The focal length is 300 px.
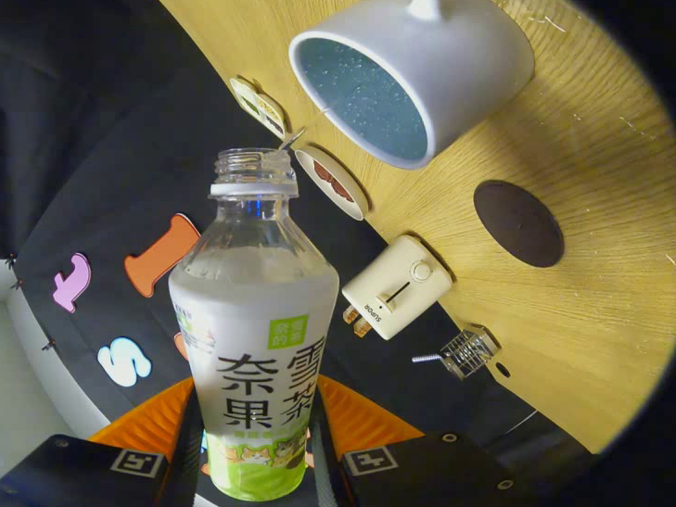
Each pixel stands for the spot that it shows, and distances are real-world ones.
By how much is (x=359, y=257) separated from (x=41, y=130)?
116.4 centimetres

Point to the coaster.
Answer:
(518, 222)

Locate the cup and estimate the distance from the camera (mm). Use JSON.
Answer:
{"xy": [411, 57], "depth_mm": 67}

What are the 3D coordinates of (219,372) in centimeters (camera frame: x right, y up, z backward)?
(-3.6, -4.5, -8.6)

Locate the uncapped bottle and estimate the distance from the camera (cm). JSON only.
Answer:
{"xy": [255, 322], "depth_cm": 8.0}

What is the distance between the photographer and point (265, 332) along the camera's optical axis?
3.22 inches

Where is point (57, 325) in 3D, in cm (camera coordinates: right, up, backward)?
(-113.2, -37.0, -82.9)

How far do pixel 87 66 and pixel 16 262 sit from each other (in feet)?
3.92

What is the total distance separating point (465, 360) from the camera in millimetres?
489

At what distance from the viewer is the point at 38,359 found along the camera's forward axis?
1.38m

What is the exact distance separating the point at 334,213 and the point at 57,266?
3.617ft

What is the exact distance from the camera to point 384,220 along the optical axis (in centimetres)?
51.7

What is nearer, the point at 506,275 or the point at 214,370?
the point at 214,370

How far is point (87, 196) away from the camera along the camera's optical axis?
0.81 meters

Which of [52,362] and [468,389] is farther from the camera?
[52,362]

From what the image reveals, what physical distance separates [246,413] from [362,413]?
0.04 m

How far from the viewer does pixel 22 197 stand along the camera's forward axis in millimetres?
700

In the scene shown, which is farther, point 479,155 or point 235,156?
point 479,155

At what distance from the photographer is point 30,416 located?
1.04 m

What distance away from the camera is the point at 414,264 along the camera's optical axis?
0.44m
